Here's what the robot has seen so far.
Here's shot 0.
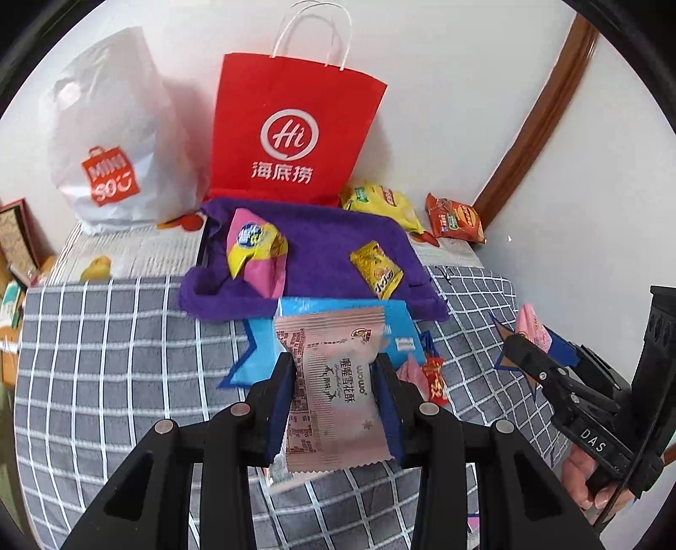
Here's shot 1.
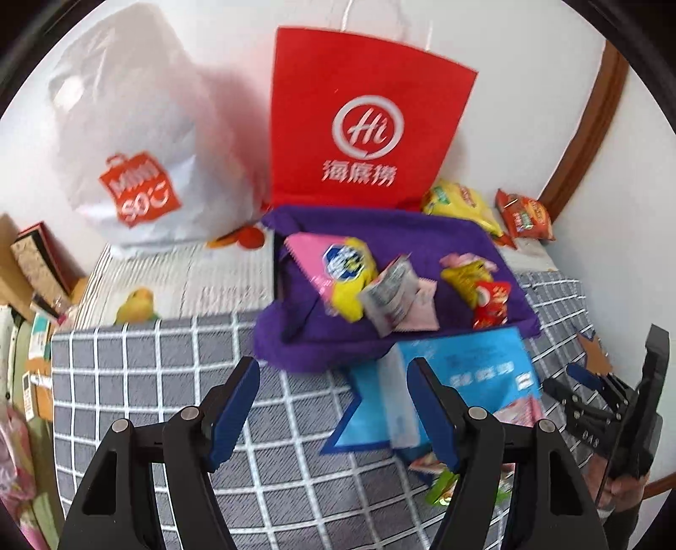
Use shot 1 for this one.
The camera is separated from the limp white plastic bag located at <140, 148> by 17.1 cm.
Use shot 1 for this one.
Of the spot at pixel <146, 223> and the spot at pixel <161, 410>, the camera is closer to the spot at pixel <161, 410>.
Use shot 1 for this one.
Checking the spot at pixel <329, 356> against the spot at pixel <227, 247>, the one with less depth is the spot at pixel <329, 356>.
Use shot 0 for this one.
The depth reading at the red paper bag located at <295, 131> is 32.0 cm.
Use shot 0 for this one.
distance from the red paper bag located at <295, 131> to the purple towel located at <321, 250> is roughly 19.0 cm
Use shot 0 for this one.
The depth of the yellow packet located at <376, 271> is 36.3 cm.
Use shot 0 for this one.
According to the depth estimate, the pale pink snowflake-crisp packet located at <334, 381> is 10.5 cm from the camera.
